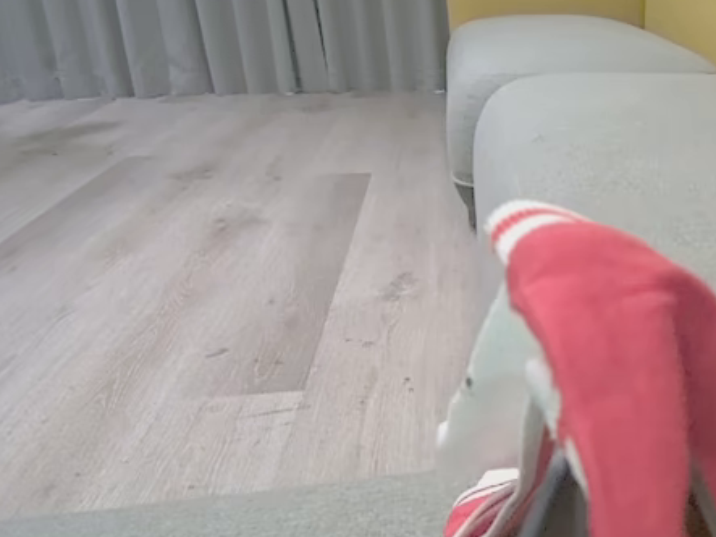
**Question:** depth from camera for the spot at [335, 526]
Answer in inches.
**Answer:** 11.7 in or so.

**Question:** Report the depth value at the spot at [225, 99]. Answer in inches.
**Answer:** 137.6 in or so.

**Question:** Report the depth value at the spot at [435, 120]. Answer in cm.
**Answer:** Somewhere near 287.0 cm.

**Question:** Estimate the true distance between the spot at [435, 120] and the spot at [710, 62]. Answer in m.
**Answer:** approx 1.195 m

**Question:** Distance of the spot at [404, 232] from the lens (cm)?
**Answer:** Somewhere near 178.5 cm.

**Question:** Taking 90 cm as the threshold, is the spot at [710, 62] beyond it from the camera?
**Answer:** yes

